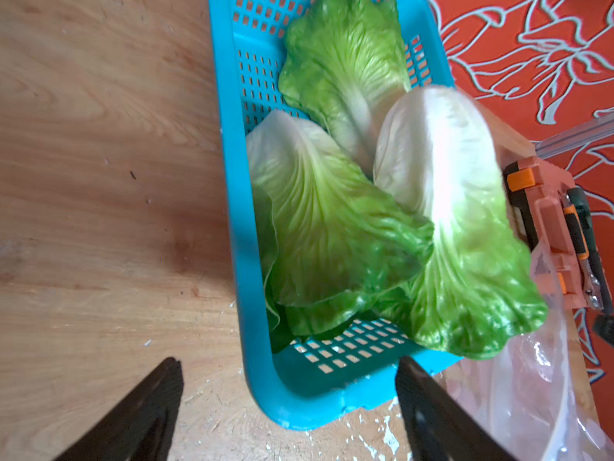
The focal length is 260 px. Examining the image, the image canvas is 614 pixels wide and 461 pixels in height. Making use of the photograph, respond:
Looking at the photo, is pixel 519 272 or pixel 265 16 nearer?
pixel 519 272

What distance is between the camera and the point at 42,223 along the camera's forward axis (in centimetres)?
15.8

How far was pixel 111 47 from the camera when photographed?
0.665ft

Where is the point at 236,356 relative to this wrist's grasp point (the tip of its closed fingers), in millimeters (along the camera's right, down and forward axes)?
(-51, 48, 114)

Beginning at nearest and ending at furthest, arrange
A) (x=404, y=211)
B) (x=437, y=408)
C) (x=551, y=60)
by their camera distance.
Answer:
(x=437, y=408) → (x=404, y=211) → (x=551, y=60)

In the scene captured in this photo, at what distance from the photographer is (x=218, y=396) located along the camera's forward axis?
196 millimetres

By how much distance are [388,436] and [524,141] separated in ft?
2.41

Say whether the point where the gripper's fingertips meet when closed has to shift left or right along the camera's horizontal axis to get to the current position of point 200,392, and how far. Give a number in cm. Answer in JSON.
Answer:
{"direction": "left", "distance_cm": 7.3}

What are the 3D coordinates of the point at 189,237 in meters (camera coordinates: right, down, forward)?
(-0.098, 0.005, 0.208)

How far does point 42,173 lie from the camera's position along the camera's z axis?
6.42 inches

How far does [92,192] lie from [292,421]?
0.19 m

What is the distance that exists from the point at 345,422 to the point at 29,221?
29.5 centimetres

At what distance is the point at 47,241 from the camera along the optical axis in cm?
15.8

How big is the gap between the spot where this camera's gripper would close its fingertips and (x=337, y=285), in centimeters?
5.6

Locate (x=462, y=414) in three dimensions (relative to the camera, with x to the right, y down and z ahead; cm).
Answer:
(4.1, 4.5, 7.3)

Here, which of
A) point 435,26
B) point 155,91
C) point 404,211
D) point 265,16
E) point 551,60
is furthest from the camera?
point 551,60

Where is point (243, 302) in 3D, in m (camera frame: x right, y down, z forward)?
(-0.032, 0.034, 0.128)

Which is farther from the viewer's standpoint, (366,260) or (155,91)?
(155,91)

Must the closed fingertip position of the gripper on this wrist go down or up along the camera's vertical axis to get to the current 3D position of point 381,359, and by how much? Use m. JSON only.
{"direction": "down", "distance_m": 0.025}

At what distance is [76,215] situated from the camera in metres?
0.17

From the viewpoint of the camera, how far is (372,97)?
0.25 m

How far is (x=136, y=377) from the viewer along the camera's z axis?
17.1 centimetres

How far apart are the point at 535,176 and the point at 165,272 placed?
65.4cm

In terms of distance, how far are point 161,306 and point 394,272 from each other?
0.17m

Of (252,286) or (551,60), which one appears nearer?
(252,286)

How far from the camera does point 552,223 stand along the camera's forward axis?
20.69 inches

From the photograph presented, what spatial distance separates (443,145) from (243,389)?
22.7cm
